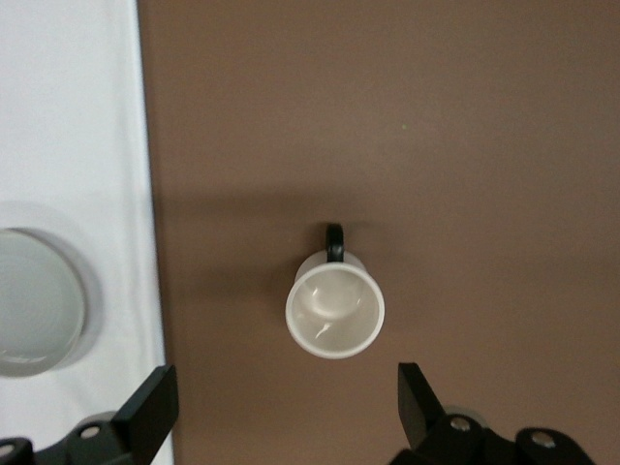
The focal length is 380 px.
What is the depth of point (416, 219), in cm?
42.6
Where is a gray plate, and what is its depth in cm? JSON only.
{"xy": [34, 302], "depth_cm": 44.9}
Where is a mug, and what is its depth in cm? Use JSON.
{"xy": [335, 310], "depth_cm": 44.0}
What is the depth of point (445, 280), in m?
0.438
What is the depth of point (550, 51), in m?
0.390
